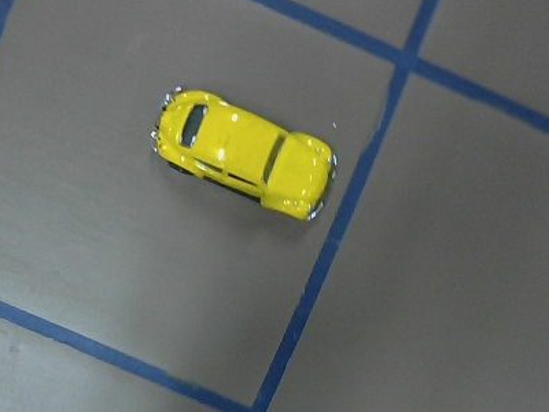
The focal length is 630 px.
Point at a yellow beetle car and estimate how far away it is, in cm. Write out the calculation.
Pixel: (206, 138)
Edges: (159, 116), (327, 187)
Span in pixels = √((327 − 159)² + (187 − 116)²) = 182 px
Actual span ≈ 11.0 cm
Depth = focal length × actual span ÷ span in pixels = 630 × 11.0 ÷ 182 = 38.1 cm
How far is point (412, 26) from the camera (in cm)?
39.7
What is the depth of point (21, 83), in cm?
39.1
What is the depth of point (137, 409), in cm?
40.7
